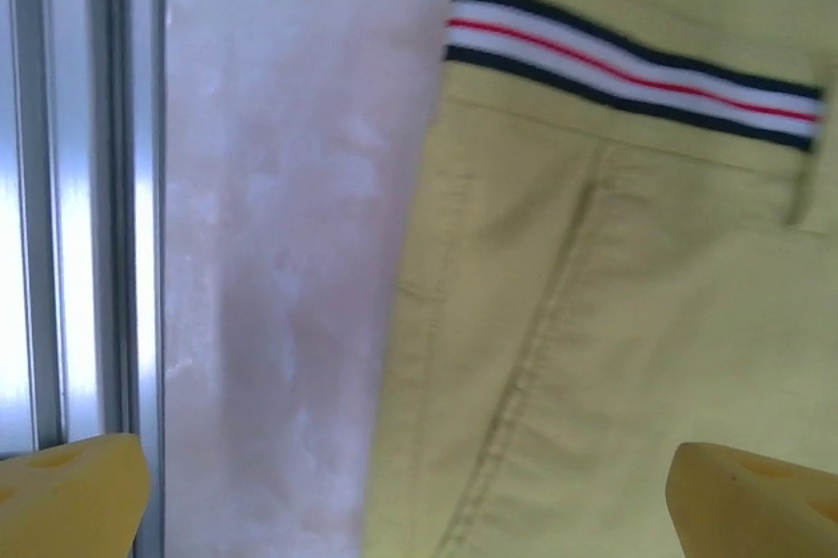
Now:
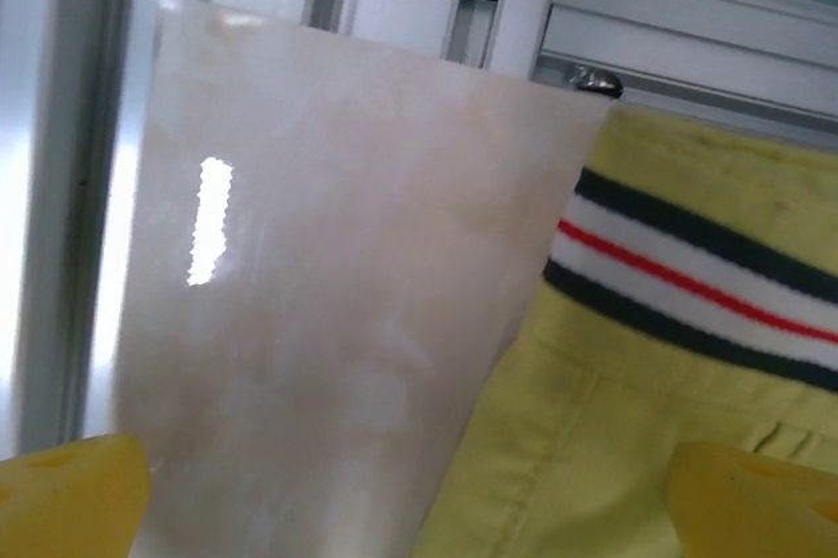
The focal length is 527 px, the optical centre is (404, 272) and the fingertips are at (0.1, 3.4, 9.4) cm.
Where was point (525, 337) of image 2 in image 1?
[442, 102]
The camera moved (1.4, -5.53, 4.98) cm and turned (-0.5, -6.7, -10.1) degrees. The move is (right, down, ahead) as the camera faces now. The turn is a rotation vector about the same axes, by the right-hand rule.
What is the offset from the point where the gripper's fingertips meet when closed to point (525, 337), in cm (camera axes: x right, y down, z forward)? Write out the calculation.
In image 1: (442, 102)
Lens distortion: small
With the camera's turn undone = (442, 102) rotated by (0.5, 6.7, 10.1) degrees = (535, 109)
Disparity in y = 109 − 337 = -228 px
Pixels from centre = 109 − 272 = -163 px
Depth = (focal length × move down − pixels from centre × move ahead) / disparity = (527 × (-5.53) − (-163) × 4.98) / (-228) = (-2914.31 − (-811.74)) / (-228) = -2102.57 / (-228) = 9.2 cm
Right of the camera = (x − centre x) × depth / focal length = (525 − 404) × 9.2 / 527 = 2.1 cm
Down from the camera = (y − centre y) × depth / focal length = (337 − 272) × 9.2 / 527 = 1.1 cm
From the fingertips = (right, down, depth) − fingertips = (2.1, 1.1, 9.2) − (0.1, 3.4, 9.4) = (2.0, -2.3, -0.2) cm
Between the fingers? no
